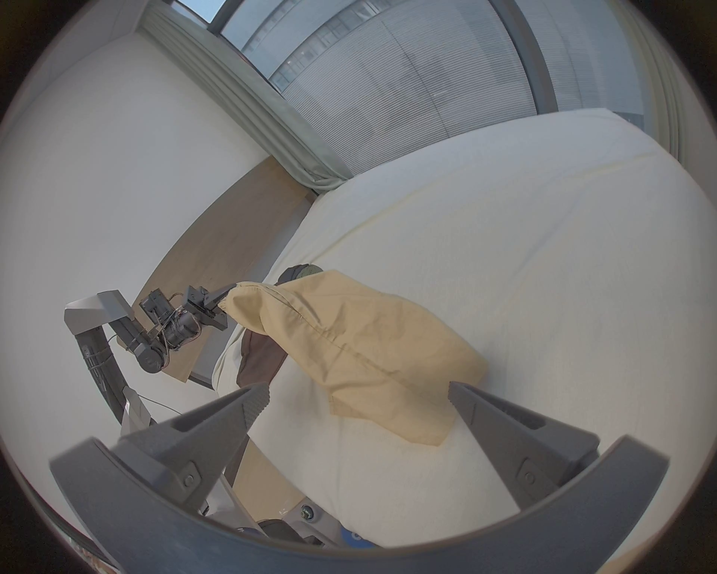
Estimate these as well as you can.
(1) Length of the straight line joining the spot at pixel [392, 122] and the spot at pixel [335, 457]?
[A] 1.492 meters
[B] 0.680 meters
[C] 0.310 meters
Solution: [A] 1.492 meters
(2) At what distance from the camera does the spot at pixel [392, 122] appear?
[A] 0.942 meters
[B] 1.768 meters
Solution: [A] 0.942 meters
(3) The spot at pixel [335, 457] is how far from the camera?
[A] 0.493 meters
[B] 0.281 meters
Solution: [B] 0.281 meters
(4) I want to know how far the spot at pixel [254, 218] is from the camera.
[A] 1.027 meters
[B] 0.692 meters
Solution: [A] 1.027 meters
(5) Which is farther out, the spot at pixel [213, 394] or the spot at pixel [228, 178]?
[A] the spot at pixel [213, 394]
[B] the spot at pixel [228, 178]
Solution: [B] the spot at pixel [228, 178]
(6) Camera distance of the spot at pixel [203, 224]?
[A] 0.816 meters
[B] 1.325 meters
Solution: [A] 0.816 meters
